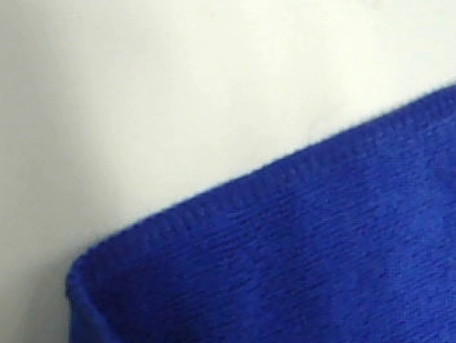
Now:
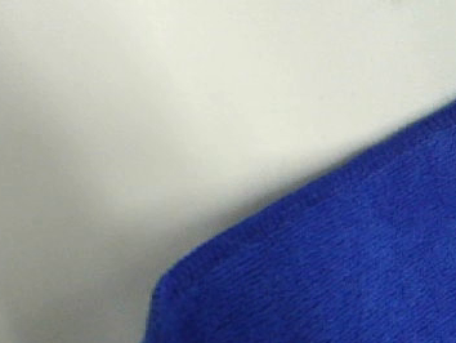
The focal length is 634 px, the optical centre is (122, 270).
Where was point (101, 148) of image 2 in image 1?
out of view
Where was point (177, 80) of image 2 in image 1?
out of view
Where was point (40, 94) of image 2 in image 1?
out of view
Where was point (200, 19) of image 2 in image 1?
out of view
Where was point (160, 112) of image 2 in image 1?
out of view
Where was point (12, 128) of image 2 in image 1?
out of view
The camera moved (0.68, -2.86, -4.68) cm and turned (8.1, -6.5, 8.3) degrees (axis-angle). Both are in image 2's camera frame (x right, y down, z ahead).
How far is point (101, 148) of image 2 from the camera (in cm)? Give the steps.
Match in image 1: out of view, so can't triangulate
Depth ~ 18.2 cm
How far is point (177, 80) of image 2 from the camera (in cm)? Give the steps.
Match in image 1: out of view, so can't triangulate
Depth ~ 18.6 cm
